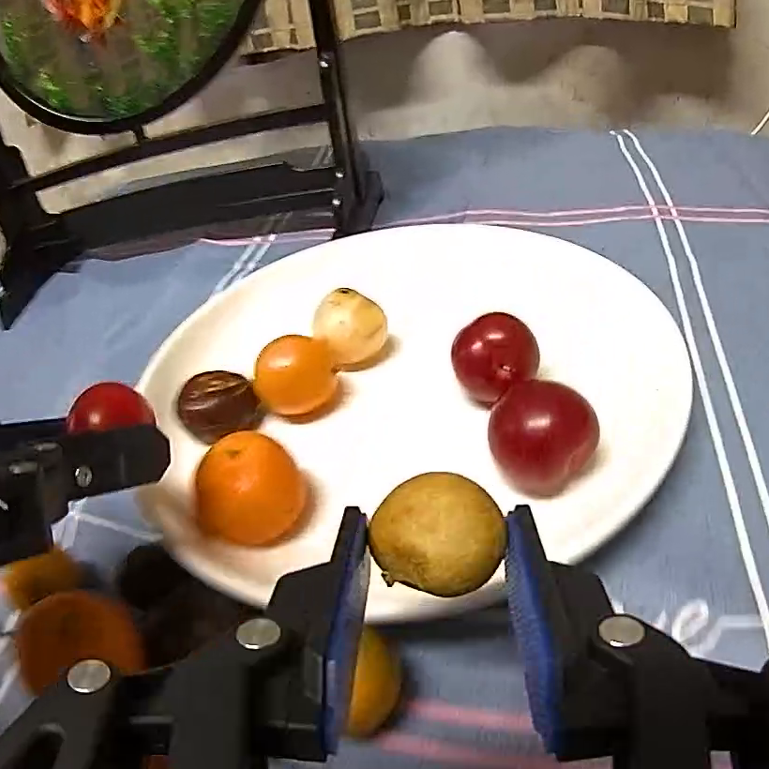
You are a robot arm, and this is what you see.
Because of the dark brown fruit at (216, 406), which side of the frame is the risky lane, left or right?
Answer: left
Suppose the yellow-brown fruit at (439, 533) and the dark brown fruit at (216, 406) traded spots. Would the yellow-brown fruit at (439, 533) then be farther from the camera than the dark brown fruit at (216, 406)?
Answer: yes
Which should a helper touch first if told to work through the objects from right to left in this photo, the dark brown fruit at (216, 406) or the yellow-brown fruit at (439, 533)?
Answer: the yellow-brown fruit
